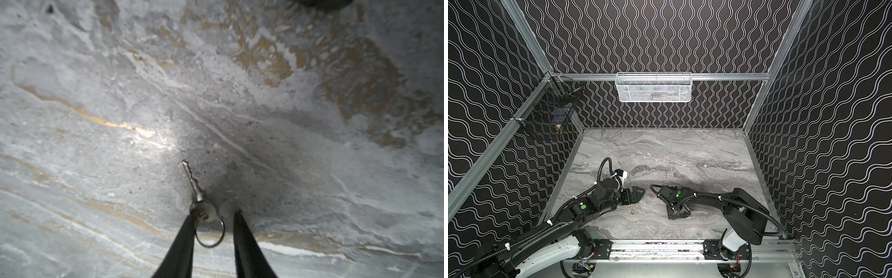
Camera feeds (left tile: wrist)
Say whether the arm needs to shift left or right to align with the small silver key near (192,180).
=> left
